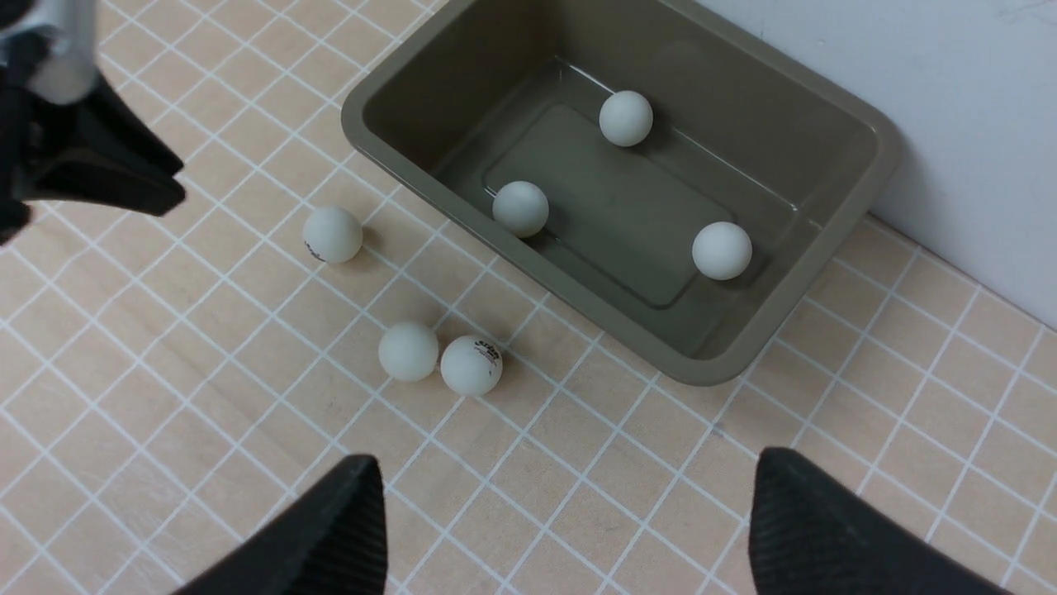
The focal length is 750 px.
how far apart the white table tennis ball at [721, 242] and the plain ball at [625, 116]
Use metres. ~0.121 m
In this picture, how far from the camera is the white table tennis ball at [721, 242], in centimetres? ~51.2 cm
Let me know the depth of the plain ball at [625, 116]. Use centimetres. ~55.2 cm
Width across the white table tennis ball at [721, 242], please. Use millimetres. ~40 mm
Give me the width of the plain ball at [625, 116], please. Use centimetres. ~4.0 cm
